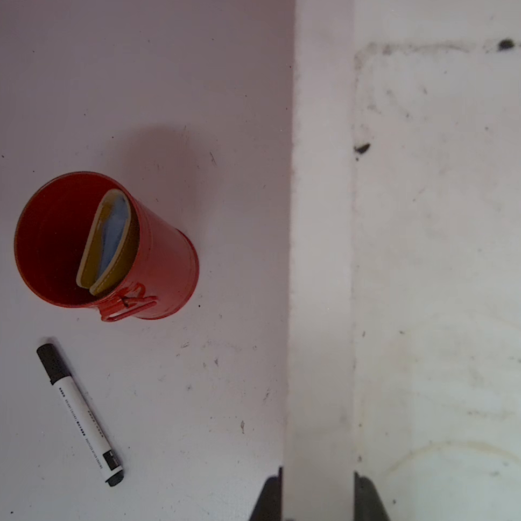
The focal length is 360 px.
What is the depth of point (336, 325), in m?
0.083
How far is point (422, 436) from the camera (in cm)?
12.0
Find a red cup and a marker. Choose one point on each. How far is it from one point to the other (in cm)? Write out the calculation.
Red cup: at (152, 291), depth ≈ 29.2 cm
Marker: at (51, 361), depth ≈ 35.6 cm
Difference across the image ≈ 14.3 cm
Depth difference = 35.6 − 29.2 = 6.4 cm
Total distance = √(difference across the image² + depth difference²) = √(14.3² + 6.4²) = 15.7 cm
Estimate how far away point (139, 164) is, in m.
0.386
